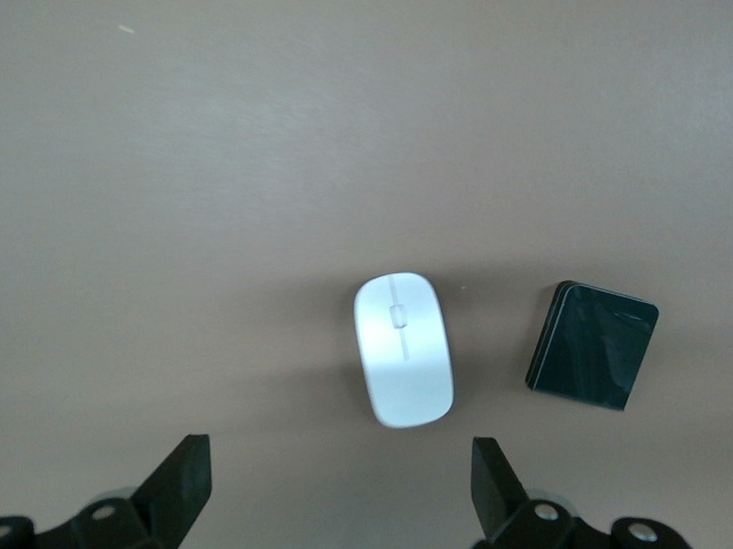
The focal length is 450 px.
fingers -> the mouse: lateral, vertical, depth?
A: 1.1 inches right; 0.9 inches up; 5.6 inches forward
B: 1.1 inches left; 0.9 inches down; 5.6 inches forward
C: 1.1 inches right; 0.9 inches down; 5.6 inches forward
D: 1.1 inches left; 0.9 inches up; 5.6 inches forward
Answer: A
